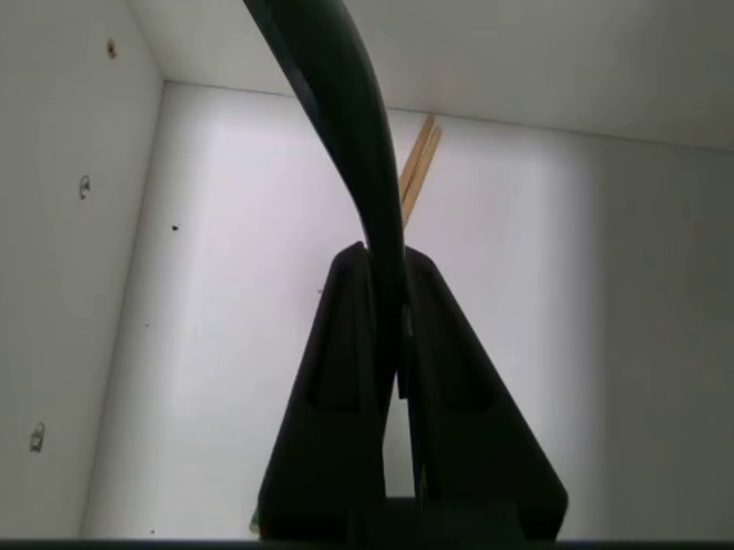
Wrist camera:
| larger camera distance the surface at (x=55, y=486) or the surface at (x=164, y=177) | The surface at (x=164, y=177). |
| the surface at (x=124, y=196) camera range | 23 centimeters. |
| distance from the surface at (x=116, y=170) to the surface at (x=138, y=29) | 7 centimeters. |
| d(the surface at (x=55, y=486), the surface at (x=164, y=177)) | 15 centimeters. |
